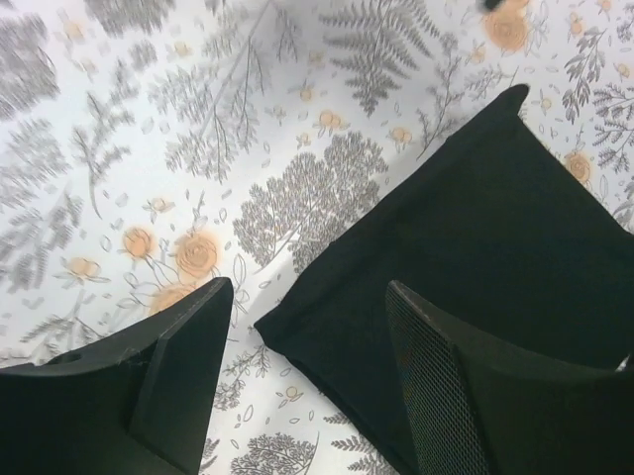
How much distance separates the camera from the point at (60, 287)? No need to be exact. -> approximately 25 centimeters
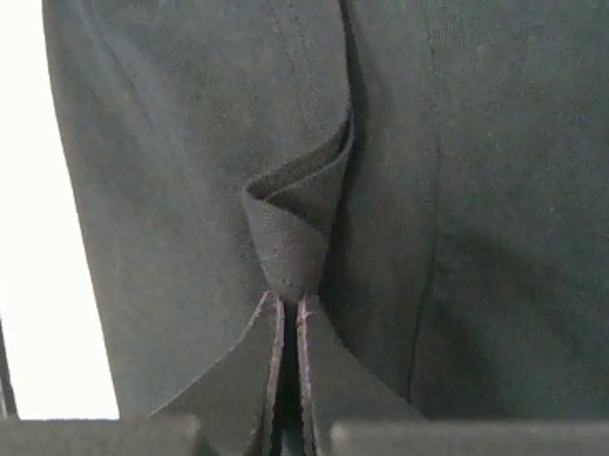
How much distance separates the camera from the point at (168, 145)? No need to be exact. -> approximately 22 centimeters
